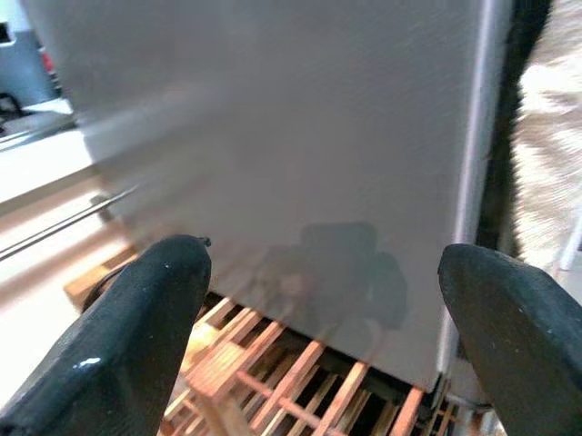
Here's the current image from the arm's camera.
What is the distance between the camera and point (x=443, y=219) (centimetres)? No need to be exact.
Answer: 19 centimetres.
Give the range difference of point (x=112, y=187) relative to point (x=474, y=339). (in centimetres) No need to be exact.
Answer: 38 centimetres.
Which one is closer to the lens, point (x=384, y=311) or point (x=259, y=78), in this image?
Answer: Point (x=259, y=78).
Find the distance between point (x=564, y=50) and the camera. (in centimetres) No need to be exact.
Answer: 14 centimetres.
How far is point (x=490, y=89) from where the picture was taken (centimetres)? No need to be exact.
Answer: 15 centimetres.
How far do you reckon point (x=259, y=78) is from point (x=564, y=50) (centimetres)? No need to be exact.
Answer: 15 centimetres.
